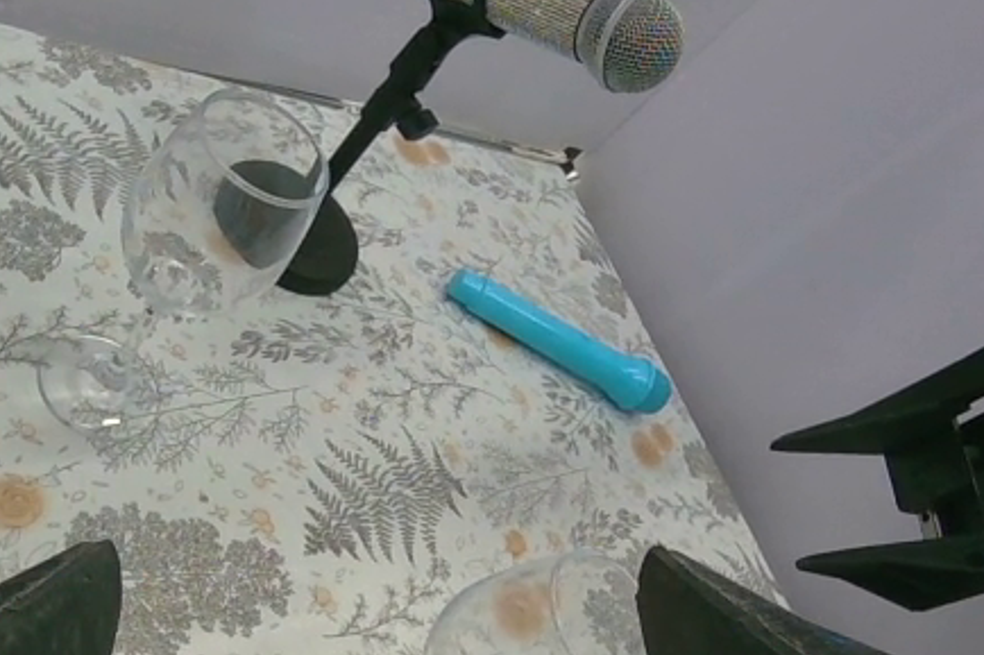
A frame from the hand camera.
Question: State the distance between the gripper fingertips and the silver microphone at (x=624, y=32).
[1] 19 centimetres
[2] 40 centimetres
Answer: [2]

